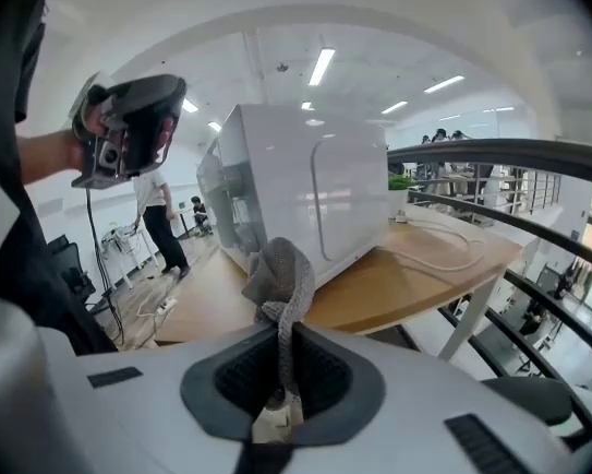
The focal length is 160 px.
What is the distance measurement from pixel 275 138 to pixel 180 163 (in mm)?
5615

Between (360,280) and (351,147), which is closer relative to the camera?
(351,147)

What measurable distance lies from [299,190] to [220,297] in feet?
0.784

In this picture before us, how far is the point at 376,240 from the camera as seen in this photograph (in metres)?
0.332

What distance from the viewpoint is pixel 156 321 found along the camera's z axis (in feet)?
4.074

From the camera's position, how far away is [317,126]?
0.179 meters

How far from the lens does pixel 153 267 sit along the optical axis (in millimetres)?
2592

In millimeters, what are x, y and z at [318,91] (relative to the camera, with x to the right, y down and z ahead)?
(634, -3928, 3598)

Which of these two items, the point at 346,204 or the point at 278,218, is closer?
the point at 278,218

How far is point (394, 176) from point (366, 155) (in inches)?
11.82

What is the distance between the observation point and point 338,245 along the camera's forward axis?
0.247m

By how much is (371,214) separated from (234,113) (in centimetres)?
26.8

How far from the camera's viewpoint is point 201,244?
352.6 centimetres

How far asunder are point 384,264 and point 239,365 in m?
0.301

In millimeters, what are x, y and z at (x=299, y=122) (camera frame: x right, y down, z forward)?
(4, -127, 163)

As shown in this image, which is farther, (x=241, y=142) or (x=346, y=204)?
(x=346, y=204)

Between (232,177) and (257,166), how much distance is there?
0.036 m

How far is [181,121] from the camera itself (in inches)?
133.14

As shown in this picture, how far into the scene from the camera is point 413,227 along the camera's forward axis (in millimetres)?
434

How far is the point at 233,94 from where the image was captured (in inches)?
122.80

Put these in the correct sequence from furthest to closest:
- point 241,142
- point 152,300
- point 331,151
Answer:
point 152,300, point 331,151, point 241,142

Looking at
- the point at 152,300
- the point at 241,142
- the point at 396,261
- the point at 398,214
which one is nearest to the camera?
the point at 241,142

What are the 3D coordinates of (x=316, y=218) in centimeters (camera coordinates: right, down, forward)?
(2.6, -2.3, 20.8)
